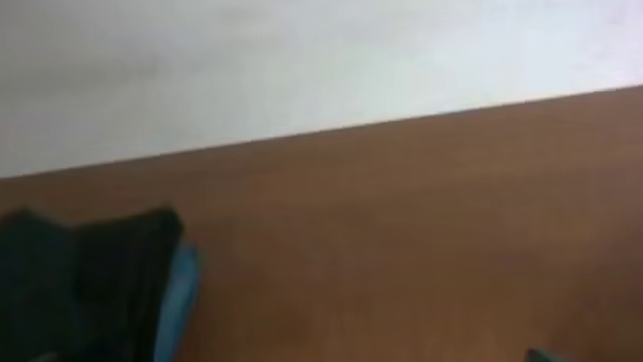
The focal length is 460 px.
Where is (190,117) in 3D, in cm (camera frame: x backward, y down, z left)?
(-61.9, -8.5, 17.6)

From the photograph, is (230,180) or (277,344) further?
(230,180)

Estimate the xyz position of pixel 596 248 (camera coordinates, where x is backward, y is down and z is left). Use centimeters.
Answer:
(-44.4, 6.4, -25.9)

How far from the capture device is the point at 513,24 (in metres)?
0.58

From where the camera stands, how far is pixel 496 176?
1.768 ft

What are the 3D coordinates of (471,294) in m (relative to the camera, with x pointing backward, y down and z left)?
(-0.418, 0.102, -0.134)

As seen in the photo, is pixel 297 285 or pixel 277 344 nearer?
pixel 277 344

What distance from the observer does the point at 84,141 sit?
0.63 m

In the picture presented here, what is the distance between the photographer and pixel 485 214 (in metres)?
0.49

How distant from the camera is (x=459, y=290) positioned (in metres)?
0.42

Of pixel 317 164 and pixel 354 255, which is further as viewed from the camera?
pixel 317 164

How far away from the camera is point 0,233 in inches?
13.79

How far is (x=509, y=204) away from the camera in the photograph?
1.646 ft

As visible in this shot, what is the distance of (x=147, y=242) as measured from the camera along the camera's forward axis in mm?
386

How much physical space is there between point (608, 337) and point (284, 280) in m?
0.28

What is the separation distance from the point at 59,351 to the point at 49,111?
1.450 feet

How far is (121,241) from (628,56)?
64.8cm

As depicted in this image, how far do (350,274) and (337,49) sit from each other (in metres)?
0.28

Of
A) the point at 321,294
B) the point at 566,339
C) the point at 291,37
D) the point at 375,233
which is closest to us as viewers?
the point at 566,339

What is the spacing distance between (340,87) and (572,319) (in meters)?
0.38

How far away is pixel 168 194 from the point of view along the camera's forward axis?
0.57 metres

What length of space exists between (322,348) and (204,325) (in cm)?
11.4

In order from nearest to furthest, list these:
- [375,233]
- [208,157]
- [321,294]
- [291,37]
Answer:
[321,294], [375,233], [291,37], [208,157]
